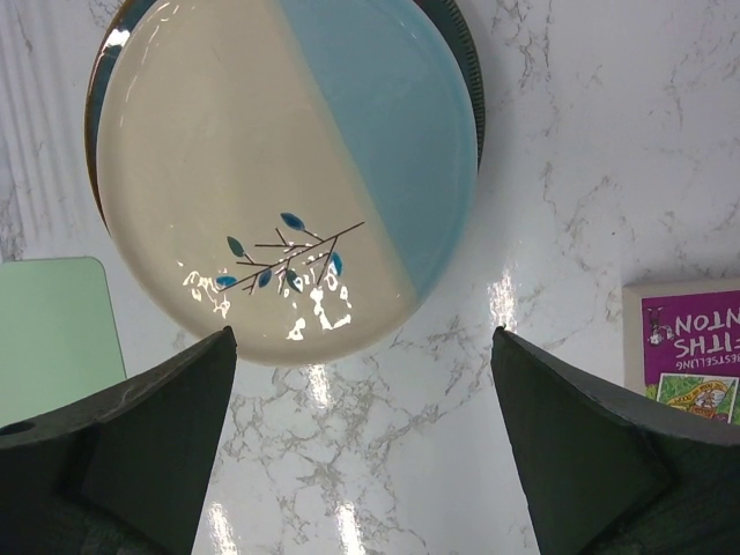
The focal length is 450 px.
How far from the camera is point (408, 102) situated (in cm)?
21.6

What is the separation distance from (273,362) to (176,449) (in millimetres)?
141

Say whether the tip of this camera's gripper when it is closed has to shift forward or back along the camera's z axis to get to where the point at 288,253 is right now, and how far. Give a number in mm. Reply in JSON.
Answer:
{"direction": "forward", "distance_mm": 93}

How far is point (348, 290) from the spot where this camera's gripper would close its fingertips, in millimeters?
90

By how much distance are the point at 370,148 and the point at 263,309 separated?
0.10 meters

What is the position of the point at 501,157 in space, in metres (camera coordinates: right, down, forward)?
(0.076, -0.068, 0.255)

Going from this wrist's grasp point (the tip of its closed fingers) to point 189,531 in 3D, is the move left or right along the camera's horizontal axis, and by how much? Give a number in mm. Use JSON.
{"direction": "left", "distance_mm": 42}

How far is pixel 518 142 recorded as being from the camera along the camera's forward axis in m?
0.25

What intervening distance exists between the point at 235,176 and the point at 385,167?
82 mm

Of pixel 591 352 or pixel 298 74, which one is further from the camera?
pixel 591 352

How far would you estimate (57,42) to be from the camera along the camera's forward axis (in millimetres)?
289

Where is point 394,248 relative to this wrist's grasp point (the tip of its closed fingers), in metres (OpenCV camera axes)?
(0.016, -0.036, 0.080)

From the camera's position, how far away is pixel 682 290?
232 millimetres

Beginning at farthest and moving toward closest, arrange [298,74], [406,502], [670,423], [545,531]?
[406,502] > [298,74] > [545,531] > [670,423]

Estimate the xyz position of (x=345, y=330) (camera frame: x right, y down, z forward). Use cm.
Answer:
(-1.2, 2.7, 24.0)

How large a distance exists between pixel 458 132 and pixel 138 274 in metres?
0.19

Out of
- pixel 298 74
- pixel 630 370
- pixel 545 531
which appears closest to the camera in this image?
pixel 545 531

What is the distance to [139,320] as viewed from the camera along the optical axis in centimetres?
32.4

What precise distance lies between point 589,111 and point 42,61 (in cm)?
34.1

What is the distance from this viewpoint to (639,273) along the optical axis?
0.26 meters

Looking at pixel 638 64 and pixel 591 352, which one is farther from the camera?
pixel 591 352

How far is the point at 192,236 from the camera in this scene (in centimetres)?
25.3

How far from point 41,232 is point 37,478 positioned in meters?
0.33

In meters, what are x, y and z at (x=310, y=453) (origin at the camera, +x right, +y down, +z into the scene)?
(-0.041, 0.125, 0.322)

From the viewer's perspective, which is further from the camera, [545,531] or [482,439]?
[482,439]

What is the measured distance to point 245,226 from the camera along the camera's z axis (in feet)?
0.81

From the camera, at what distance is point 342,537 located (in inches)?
13.14
